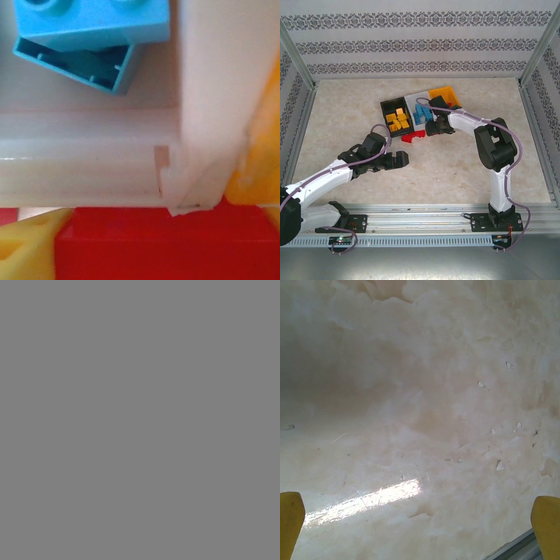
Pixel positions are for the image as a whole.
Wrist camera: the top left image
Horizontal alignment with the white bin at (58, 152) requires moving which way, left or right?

Hmm, left.

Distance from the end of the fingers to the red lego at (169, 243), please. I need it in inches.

The red lego at (169, 243) is 0.8 in away.

